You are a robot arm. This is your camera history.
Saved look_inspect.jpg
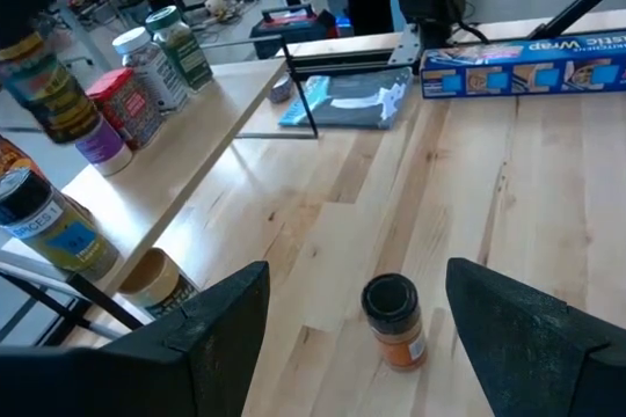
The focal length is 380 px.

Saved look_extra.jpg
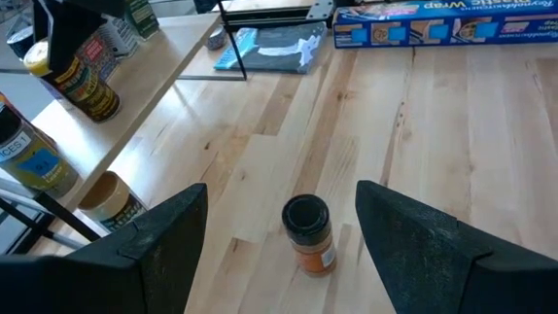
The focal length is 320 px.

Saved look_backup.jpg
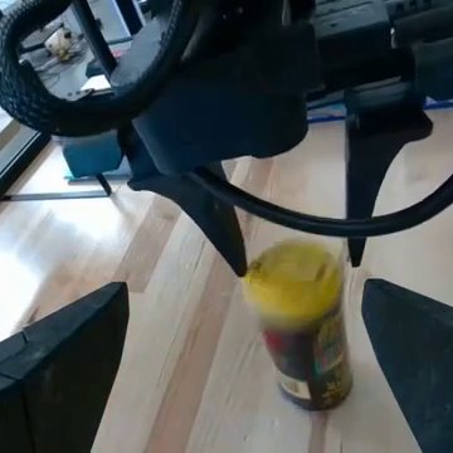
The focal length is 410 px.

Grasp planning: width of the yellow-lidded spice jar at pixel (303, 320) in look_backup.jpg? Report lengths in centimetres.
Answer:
4.3 cm
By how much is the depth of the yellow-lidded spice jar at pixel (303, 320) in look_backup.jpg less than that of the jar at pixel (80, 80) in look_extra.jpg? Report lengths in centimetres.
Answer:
17.2 cm
